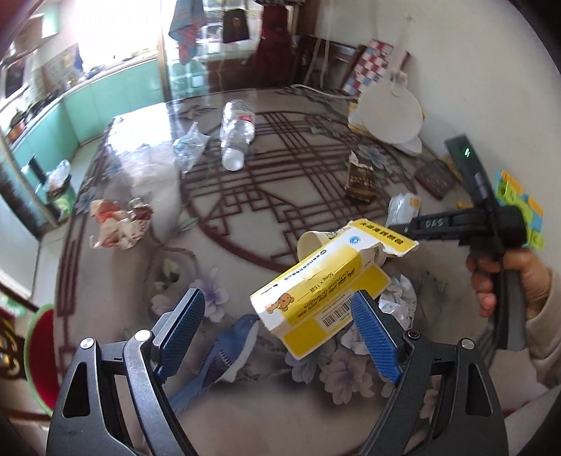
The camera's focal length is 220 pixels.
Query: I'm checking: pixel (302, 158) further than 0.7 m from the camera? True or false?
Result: False.
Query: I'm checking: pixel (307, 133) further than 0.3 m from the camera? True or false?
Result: True.
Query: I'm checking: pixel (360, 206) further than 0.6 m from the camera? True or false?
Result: False.
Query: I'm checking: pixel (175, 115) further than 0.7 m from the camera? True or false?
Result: False.
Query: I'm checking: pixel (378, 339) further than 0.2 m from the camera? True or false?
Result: False.
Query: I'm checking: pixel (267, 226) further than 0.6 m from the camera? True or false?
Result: False.
